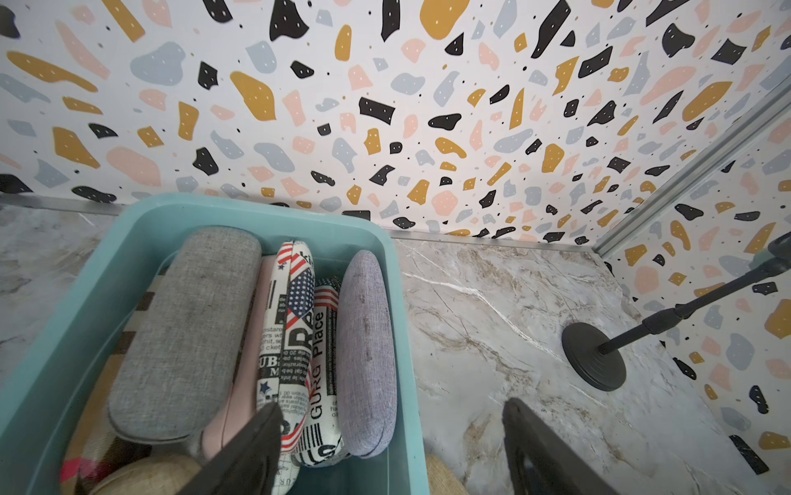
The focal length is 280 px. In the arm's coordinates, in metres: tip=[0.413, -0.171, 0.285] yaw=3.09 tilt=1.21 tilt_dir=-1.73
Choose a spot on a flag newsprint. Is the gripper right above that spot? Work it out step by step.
Flag newsprint: pixel (287, 335)
Going straight down, the gripper lands at: (317, 487)
Error right in the image ≈ -0.050 m
Error up in the image ≈ 0.073 m
Image right, in the arm's axes = (cos(yaw), sin(yaw)) = (cos(3.09), sin(3.09)) = (-0.999, 0.052)
Image up, in the arm's axes = (-sin(yaw), cos(yaw)) = (-0.052, -0.999)
Move = error right × image right + error up × image up = -0.050 × (-0.999, 0.052) + 0.073 × (-0.052, -0.999) = (0.046, -0.076) m
Target = tip + move = (0.413, -0.171) + (0.046, -0.076) = (0.459, -0.247) m
Length of the move = √(0.046² + (-0.076)²) = 0.089 m
Lined up (within 0.02 m)? 0.089 ≥ 0.02, so no
